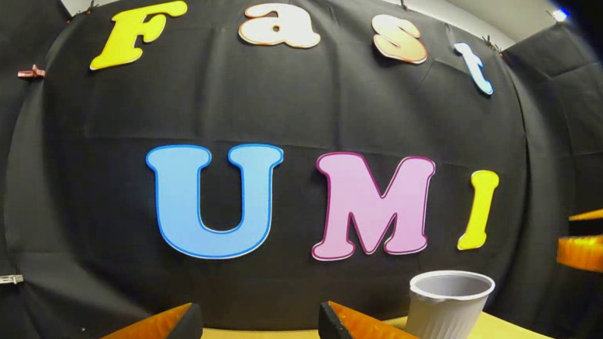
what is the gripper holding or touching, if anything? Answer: nothing
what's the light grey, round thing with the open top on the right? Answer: it's a plain grey cup.
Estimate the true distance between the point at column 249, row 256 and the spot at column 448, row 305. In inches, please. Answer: 18.4 inches
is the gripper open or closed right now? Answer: it's open
